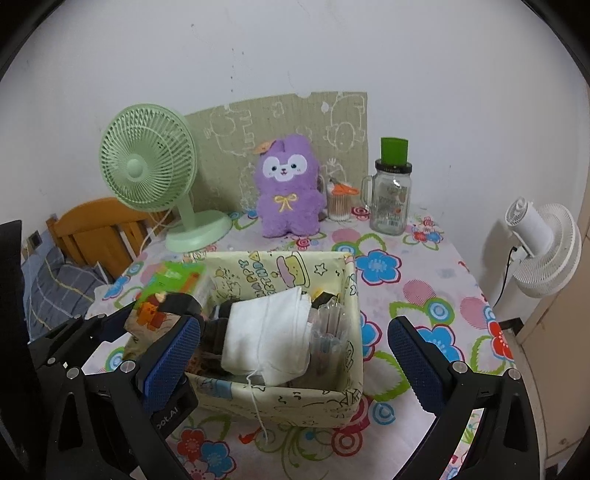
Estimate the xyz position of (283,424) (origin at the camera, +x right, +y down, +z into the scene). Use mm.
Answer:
(-10, 160, 169)

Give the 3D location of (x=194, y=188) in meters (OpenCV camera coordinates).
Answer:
(-0.273, -0.178, 0.569)

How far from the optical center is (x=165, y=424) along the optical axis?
6.3 cm

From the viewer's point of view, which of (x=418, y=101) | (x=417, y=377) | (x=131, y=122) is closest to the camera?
(x=417, y=377)

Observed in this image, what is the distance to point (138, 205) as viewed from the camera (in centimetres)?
36.2

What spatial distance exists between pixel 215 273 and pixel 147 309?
13.0cm

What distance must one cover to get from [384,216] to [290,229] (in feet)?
0.608

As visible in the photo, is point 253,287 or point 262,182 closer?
point 253,287

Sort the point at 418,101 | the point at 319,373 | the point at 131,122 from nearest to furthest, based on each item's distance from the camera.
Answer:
the point at 319,373, the point at 131,122, the point at 418,101

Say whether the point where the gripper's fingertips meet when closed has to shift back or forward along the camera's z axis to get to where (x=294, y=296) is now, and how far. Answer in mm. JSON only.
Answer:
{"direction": "forward", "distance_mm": 47}

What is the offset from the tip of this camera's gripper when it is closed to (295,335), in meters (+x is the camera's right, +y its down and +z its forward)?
(0.001, 0.022, 0.025)

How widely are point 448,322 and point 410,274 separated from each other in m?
0.106

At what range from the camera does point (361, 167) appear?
1.622 feet

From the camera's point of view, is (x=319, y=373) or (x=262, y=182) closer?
(x=319, y=373)

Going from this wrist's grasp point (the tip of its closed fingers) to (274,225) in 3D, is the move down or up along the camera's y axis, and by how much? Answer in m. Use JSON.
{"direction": "up", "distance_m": 0.090}

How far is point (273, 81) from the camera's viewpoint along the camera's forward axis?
0.397 meters

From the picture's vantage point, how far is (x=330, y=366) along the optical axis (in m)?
0.151

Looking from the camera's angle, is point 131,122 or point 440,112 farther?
point 440,112

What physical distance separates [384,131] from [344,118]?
9.5 centimetres

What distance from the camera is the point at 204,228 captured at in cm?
48.8

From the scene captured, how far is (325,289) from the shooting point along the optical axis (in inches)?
9.98

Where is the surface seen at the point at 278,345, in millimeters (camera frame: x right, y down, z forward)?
(-10, 66, 154)

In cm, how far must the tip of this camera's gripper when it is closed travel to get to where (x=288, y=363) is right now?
4.4

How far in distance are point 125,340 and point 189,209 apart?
0.318 m

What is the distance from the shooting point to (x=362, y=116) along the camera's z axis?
42.6 centimetres

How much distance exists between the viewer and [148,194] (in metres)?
0.340

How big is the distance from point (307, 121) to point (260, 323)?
0.448m
